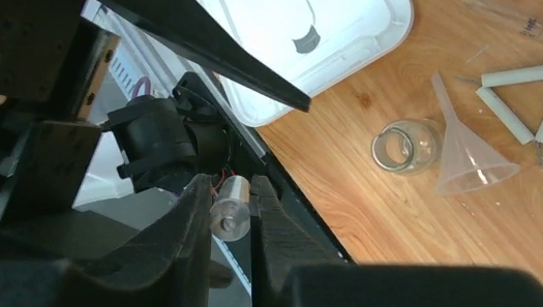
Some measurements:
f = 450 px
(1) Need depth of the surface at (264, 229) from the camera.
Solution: about 9.4 cm
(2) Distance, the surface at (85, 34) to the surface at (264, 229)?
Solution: about 12.4 cm
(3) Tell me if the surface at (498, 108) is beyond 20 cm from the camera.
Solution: yes
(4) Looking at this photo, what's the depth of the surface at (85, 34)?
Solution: about 17.2 cm
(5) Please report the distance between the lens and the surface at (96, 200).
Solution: about 40.1 cm
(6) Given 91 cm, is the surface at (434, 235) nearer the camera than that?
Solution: yes
